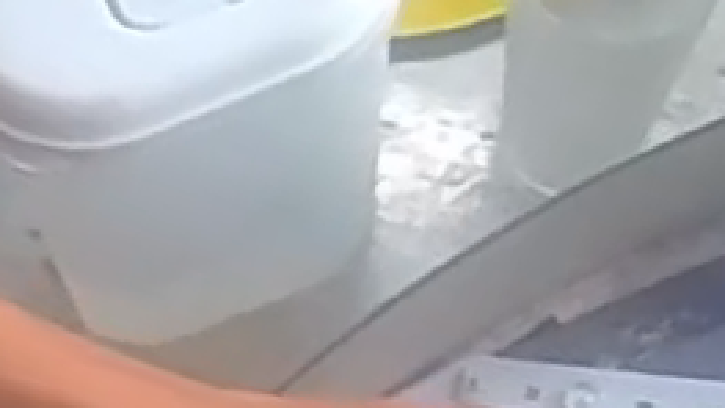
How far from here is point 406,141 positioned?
2.180ft

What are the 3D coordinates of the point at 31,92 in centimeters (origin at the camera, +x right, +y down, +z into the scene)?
(-9.5, -3.2, 46.1)

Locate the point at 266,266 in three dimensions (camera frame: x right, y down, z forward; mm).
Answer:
(-40, 26, 671)

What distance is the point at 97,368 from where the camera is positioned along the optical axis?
34.8cm

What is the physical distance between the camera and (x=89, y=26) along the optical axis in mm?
470

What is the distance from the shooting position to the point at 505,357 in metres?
0.525

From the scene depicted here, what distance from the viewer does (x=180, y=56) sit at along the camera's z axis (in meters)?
0.466

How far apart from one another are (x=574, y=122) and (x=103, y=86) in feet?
0.685

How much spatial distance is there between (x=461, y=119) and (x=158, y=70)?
0.227 metres

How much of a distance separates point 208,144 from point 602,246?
0.206 m

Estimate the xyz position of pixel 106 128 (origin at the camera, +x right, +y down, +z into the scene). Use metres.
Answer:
(-0.073, -0.022, 0.459)

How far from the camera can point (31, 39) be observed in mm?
469

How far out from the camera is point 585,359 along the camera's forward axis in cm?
52.4

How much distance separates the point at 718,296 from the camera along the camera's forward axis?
1.818ft

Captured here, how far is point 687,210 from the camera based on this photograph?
0.544 m
